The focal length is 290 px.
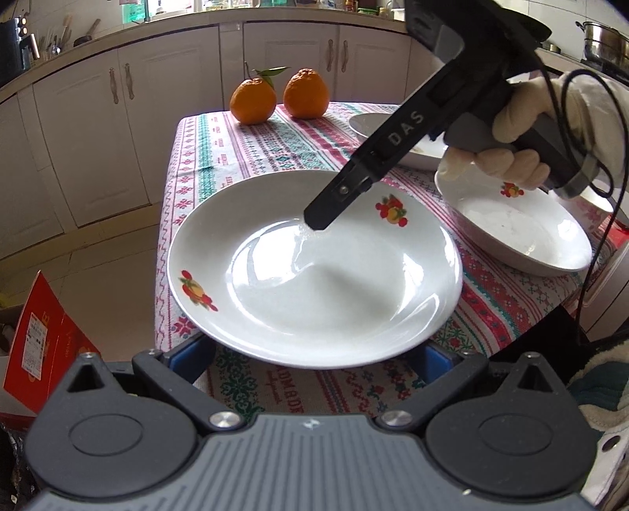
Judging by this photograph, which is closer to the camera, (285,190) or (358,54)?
(285,190)

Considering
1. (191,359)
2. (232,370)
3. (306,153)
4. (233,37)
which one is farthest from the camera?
(233,37)

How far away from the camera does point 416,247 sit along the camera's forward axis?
196mm

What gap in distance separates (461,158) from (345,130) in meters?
0.310

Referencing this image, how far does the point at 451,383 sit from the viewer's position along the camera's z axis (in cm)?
7.3

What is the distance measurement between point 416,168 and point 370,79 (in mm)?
1043

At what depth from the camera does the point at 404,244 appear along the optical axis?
205mm

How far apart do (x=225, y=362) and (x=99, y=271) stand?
115.8cm

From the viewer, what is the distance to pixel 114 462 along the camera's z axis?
3.8 cm

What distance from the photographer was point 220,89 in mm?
912

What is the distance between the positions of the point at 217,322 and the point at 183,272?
1.66 inches

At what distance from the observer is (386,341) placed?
0.140 meters

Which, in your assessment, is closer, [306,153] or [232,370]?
[232,370]

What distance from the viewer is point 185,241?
0.178m

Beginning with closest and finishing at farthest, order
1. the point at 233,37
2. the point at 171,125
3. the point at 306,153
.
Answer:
the point at 306,153 → the point at 233,37 → the point at 171,125

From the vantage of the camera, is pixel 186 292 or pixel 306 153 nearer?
pixel 186 292

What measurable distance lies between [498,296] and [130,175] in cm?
123.0

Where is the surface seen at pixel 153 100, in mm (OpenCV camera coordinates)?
(-571, -593, 827)

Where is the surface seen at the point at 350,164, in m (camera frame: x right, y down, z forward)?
(0.020, -0.053, 0.147)

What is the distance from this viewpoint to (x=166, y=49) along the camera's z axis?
0.717 m

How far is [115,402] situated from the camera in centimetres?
5.6

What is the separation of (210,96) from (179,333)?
1.051 meters

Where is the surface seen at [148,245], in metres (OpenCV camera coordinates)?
(-0.676, -0.080, 1.082)
